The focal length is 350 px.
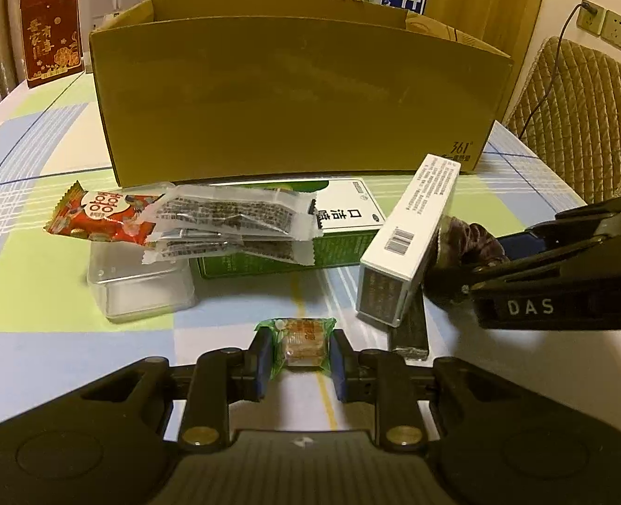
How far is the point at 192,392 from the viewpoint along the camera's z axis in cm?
7.6

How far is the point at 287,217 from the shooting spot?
0.159 metres

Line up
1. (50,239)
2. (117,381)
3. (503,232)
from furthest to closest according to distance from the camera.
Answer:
(503,232), (50,239), (117,381)

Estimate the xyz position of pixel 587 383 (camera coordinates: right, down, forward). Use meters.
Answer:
(0.184, 0.086, 0.164)

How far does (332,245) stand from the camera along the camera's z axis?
0.655ft

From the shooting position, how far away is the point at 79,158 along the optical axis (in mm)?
271

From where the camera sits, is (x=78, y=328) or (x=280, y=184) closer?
(x=78, y=328)

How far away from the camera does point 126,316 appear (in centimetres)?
16.4

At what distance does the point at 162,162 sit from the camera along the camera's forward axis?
238 millimetres

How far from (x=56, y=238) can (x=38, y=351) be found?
0.305 ft

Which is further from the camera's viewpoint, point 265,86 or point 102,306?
point 265,86

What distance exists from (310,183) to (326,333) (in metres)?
0.107

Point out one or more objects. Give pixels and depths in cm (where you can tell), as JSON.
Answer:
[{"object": "small wrapped sweet", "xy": [300, 342], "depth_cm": 15.0}, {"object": "dark flat bar", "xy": [410, 334], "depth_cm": 17.4}, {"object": "red snack packet", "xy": [97, 216], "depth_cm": 15.3}, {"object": "tabletop", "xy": [32, 337], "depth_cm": 14.6}, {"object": "long white box", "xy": [410, 240], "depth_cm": 16.7}, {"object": "clear plastic container", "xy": [140, 287]}]

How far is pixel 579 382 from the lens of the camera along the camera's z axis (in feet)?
0.538

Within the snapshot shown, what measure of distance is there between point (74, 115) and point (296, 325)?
1.269 feet

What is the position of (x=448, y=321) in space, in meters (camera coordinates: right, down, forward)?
(0.082, 0.041, 0.192)

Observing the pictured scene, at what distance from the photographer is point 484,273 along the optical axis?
0.472 ft

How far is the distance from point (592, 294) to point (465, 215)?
0.198m
